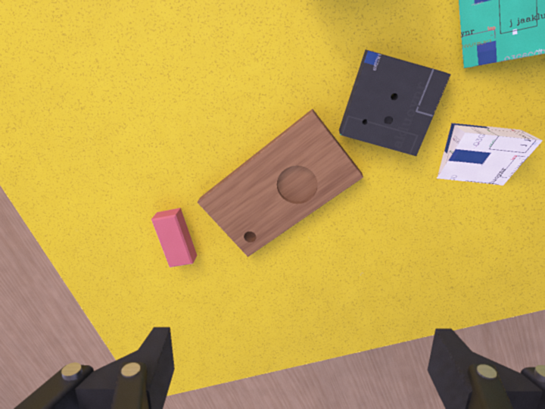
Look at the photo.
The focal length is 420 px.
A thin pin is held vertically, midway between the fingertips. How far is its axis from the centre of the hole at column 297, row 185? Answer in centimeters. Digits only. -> 3.0
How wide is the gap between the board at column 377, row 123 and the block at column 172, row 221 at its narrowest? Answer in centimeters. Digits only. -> 15.4
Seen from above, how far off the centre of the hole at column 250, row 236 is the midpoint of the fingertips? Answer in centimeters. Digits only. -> 9.2
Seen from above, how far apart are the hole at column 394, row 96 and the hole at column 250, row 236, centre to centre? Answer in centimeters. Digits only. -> 16.4
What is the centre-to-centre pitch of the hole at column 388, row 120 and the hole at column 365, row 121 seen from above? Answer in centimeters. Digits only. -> 1.7
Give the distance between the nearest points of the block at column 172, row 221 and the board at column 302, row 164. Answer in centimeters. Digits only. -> 2.1
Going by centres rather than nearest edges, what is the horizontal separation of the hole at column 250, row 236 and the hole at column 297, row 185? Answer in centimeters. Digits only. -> 6.4
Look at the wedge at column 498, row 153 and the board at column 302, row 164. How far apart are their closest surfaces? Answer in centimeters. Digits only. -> 6.1
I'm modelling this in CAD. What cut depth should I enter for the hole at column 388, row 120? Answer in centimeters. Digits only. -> 0.3
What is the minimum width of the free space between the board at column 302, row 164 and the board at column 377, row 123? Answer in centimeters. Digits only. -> 0.6
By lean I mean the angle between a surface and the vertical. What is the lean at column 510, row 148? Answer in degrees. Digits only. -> 55
